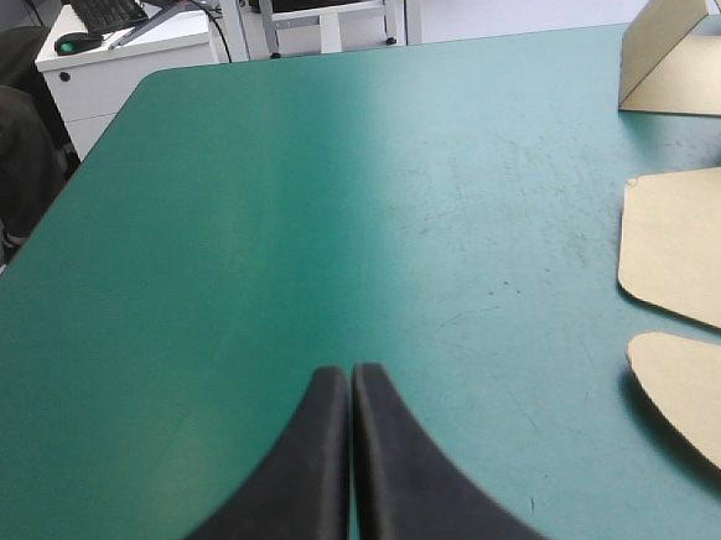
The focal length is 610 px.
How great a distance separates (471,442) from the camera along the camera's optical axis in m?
0.293

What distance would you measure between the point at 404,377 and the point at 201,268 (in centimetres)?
16.7

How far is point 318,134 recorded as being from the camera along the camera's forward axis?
538 mm

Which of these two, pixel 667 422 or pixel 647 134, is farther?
pixel 647 134

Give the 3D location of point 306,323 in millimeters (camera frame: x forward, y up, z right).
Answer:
(362, -32, -32)

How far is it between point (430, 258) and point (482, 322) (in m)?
0.064

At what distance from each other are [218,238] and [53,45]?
3.961 feet

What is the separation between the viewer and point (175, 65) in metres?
1.363

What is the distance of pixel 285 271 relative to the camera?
0.400 meters

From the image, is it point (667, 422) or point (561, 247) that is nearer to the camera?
point (667, 422)

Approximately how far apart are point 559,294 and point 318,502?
31.2cm

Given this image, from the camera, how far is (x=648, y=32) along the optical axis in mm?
543

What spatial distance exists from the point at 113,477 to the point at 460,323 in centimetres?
19.6

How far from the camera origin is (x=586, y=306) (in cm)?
35.1

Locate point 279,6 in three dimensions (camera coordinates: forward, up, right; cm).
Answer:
(180.4, 78.7, -24.2)

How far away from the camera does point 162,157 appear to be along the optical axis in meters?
0.537

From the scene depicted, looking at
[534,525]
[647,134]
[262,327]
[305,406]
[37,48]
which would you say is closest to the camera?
[305,406]

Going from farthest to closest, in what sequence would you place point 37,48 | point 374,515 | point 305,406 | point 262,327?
1. point 37,48
2. point 262,327
3. point 305,406
4. point 374,515

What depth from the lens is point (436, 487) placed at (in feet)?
0.251

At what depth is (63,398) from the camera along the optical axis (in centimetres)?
33.9

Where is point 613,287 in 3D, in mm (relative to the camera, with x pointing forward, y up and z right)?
(360, -10, 146)

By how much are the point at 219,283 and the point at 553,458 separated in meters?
0.226

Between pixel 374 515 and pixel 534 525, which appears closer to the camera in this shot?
pixel 374 515
